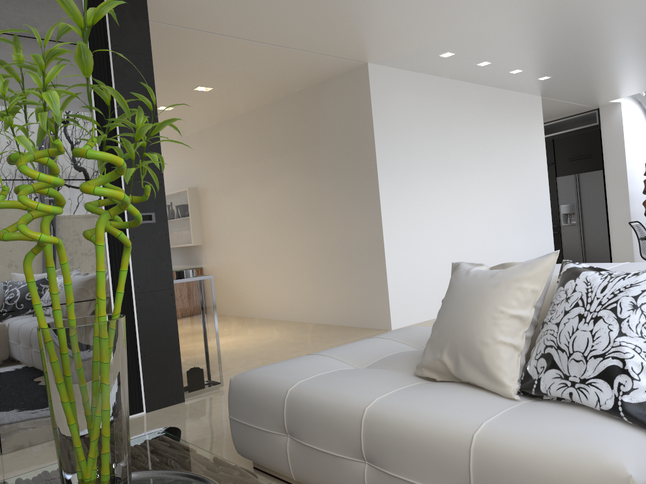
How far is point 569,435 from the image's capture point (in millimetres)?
1549

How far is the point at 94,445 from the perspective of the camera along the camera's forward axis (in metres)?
1.31

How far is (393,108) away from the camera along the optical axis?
20.6 ft

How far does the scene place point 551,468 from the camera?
1.49 metres

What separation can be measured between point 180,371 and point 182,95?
3833 millimetres

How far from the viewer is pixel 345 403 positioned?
6.94 feet

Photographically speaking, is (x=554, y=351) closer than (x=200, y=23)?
Yes

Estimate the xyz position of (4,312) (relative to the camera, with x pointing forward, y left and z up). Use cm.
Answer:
(331, 189, -42)

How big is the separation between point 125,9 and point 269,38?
1.50 meters

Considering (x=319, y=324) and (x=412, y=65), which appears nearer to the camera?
(x=412, y=65)

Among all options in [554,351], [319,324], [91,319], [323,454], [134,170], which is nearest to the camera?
[134,170]

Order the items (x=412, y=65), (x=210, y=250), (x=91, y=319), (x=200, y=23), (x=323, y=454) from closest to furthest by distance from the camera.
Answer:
(x=91, y=319), (x=323, y=454), (x=200, y=23), (x=412, y=65), (x=210, y=250)

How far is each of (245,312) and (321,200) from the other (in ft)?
7.87

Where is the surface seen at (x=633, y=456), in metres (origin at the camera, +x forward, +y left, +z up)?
(1.43, -0.79, -0.55)

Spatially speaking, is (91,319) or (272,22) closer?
(91,319)

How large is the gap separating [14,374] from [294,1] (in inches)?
127

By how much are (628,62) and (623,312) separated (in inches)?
258

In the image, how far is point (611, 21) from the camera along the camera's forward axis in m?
5.40

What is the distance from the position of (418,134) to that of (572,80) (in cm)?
275

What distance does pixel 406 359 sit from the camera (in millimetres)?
2593

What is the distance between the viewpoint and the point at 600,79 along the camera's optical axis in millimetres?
7794

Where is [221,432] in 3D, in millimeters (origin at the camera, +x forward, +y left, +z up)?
(3268, 595, -1115)

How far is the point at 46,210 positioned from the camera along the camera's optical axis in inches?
45.3
